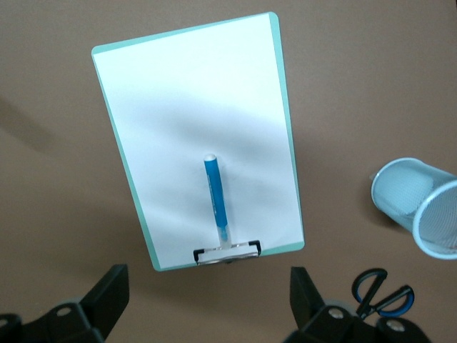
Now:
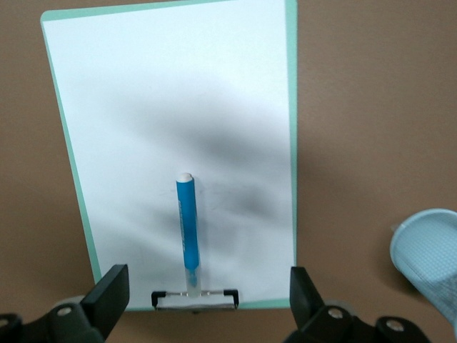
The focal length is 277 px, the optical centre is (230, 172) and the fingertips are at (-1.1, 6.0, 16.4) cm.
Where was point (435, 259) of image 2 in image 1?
[407, 196]
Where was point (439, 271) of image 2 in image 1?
[411, 206]
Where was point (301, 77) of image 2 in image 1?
[288, 71]
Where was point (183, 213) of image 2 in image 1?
[211, 184]
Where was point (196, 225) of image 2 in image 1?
[222, 192]
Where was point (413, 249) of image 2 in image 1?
[389, 190]
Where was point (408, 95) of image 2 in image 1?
[369, 75]
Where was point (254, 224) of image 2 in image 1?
[266, 188]
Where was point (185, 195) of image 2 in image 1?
[212, 170]
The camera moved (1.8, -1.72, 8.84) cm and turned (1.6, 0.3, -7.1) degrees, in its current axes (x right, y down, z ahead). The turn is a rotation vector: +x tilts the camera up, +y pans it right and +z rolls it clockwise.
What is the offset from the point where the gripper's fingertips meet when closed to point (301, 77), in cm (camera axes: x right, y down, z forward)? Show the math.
In image 1: (288, 71)
Lens distortion: small
With the camera's turn undone = (288, 71) rotated by (-1.6, -0.3, 7.1) degrees = (297, 88)
Shift in y = 88 - 77 = 11 px
Pixels from centre = 88 - 172 = -84 px
Depth = (focal length * move down - pixels from centre * move ahead) / shift = (277 * (-1.72) - (-84) * 8.84) / 11 = (-476.44 - (-742.56)) / 11 = 266.12 / 11 = 24.2 cm
Right of the camera = (x - centre x) * depth / focal length = (301 - 230) * 24.2 / 277 = 6.2 cm
Down from the camera = (y - centre y) * depth / focal length = (77 - 172) * 24.2 / 277 = -8.3 cm
From the fingertips = (right, down, depth) - fingertips = (6.2, -8.3, 24.2) - (-1.1, 6.0, 16.4) = (7.3, -14.3, 7.8) cm
Is that point where the fingertips would close? no
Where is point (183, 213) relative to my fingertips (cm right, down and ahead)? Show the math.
In image 1: (211, 184)
Lens distortion: small
With the camera's turn undone = (211, 184) rotated by (-1.6, -0.3, 7.1) degrees = (208, 189)
Shift in x = 208 - 183 = 25 px
Pixels from centre = 208 - 230 = -22 px
Depth = (focal length * move right - pixels from centre * move ahead) / shift = (277 * 1.8 - (-22) * 8.84) / 25 = (498.6 - (-194.48)) / 25 = 693.08 / 25 = 27.7 cm
Right of the camera = (x - centre x) * depth / focal length = (183 - 230) * 27.7 / 277 = -4.7 cm
Down from the camera = (y - centre y) * depth / focal length = (213 - 172) * 27.7 / 277 = 4.1 cm
From the fingertips = (right, down, depth) - fingertips = (-4.7, 4.1, 27.7) - (-1.1, 6.0, 16.4) = (-3.6, -1.9, 11.3) cm
Is that point where the fingertips would close? no
